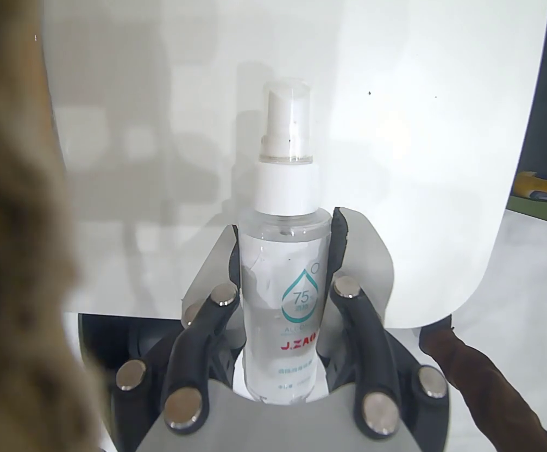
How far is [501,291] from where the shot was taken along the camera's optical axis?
33.15 inches

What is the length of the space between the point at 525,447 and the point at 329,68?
2.548 feet

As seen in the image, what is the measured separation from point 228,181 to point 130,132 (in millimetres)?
59

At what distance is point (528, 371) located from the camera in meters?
0.928

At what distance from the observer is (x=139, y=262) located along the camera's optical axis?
0.555ft

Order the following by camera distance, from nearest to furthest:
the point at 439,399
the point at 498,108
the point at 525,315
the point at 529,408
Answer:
1. the point at 439,399
2. the point at 498,108
3. the point at 529,408
4. the point at 525,315

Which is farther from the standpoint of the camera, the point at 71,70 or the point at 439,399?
the point at 71,70

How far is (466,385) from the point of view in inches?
24.99

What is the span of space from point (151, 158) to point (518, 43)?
0.215 meters

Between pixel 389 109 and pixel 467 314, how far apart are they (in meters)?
1.037

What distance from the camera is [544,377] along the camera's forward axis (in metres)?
0.933

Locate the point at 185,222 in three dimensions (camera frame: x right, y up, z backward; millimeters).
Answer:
(-55, 2, -161)

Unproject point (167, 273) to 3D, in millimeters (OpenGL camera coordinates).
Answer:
(-70, -31, -171)

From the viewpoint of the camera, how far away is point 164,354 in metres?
0.077

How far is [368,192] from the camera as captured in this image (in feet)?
0.498

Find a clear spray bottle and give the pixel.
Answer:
(282, 302)

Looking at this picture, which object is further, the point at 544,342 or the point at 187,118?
the point at 544,342

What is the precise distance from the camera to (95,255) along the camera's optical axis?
16.9 centimetres
